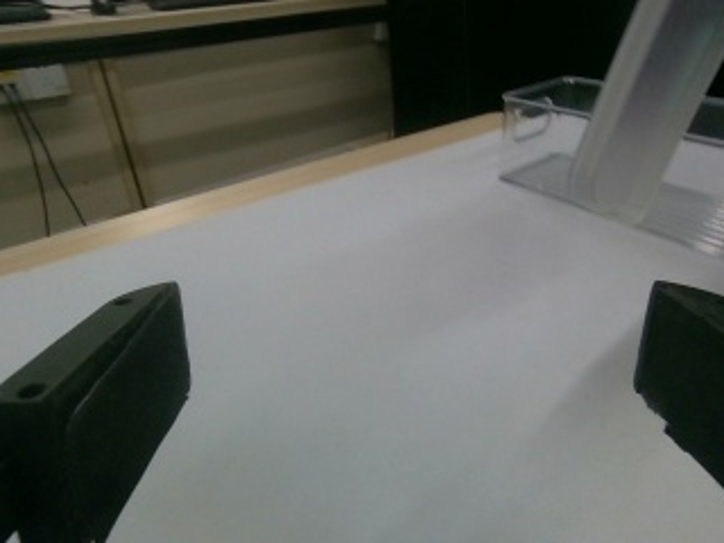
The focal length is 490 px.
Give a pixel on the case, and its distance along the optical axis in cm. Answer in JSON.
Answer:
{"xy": [657, 96], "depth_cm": 18.7}

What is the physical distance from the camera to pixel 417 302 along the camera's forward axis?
0.291 meters

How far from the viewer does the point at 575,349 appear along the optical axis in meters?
0.251

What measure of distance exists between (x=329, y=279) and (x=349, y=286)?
1.6 cm

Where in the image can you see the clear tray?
(697, 170)

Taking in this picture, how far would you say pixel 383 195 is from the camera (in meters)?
0.420

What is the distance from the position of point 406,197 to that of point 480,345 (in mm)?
186

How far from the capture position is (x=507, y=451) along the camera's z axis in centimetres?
20.3

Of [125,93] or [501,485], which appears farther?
[125,93]

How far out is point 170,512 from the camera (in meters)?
0.186

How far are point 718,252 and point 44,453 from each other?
376 millimetres

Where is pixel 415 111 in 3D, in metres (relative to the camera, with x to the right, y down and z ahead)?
(0.157, -0.472, 1.453)

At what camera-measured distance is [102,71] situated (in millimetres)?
1247

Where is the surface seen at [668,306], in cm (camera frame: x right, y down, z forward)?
(5.4, 0.6, 8.6)

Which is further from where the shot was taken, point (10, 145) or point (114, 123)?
point (114, 123)

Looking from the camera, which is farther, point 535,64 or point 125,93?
point 125,93

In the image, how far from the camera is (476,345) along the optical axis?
258 millimetres

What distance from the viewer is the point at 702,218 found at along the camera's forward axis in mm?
318

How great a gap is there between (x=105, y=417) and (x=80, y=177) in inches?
57.41
